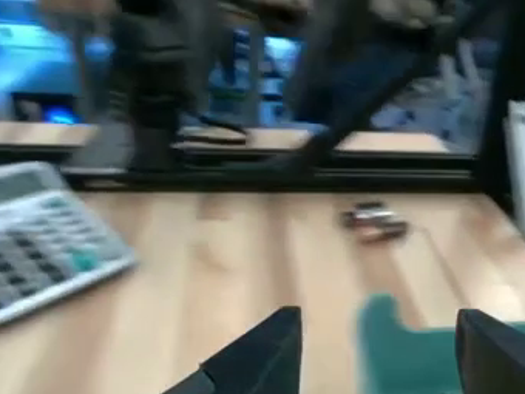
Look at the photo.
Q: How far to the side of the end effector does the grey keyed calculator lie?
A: left by 10.5 in
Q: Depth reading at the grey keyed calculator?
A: about 15.0 in
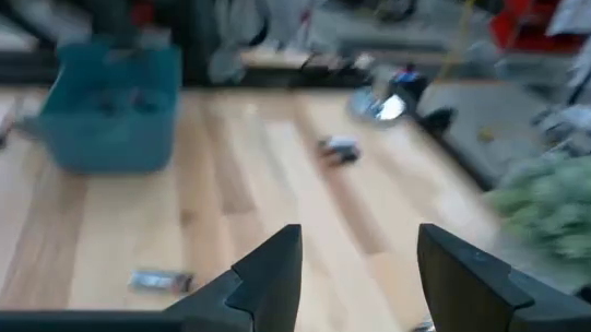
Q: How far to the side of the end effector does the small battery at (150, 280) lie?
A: left by 6.3 in
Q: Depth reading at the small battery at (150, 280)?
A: about 11.7 in
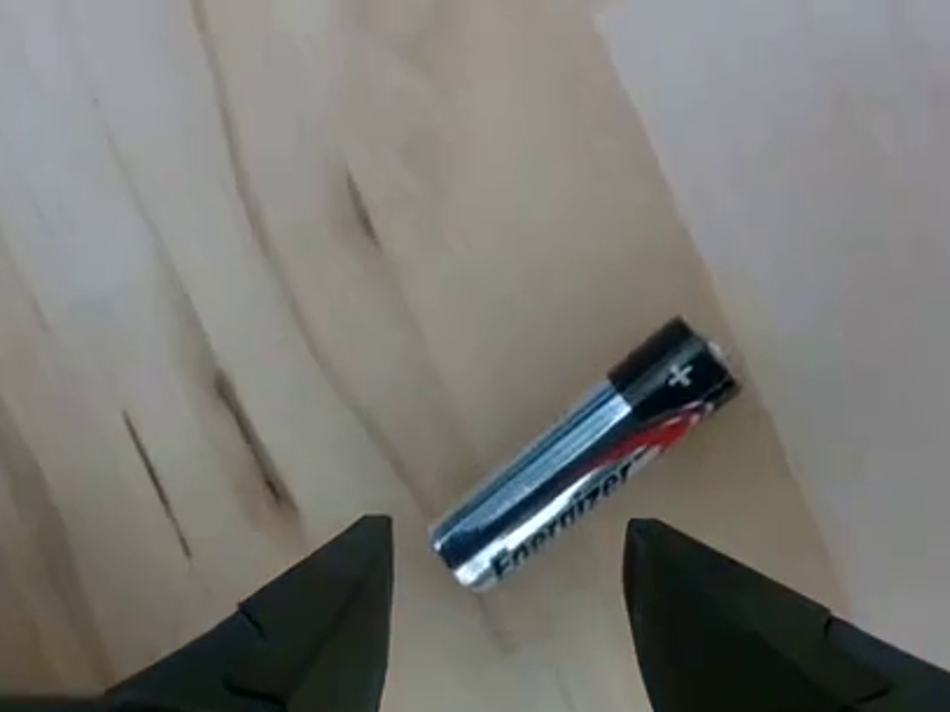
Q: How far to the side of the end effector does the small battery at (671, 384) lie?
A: right by 0.8 in
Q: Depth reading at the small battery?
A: about 4.2 in
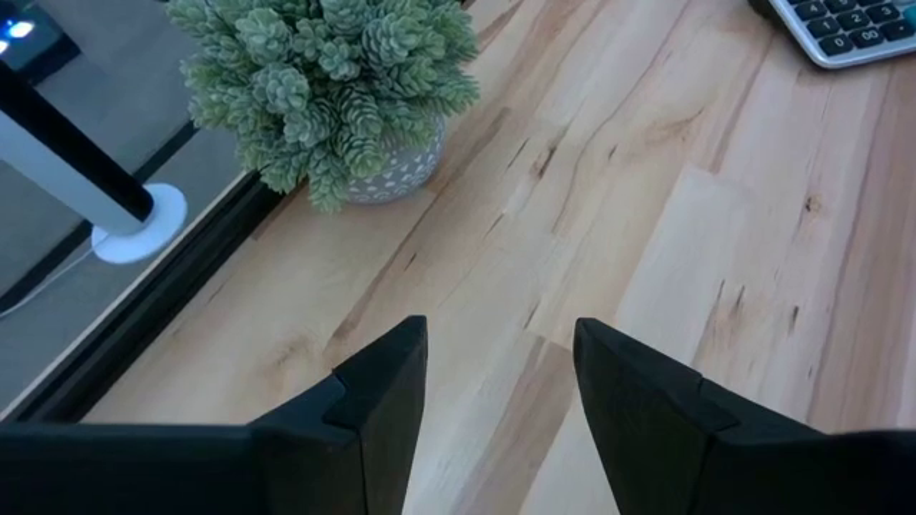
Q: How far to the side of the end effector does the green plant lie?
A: left by 3.1 in
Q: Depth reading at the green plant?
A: about 8.8 in
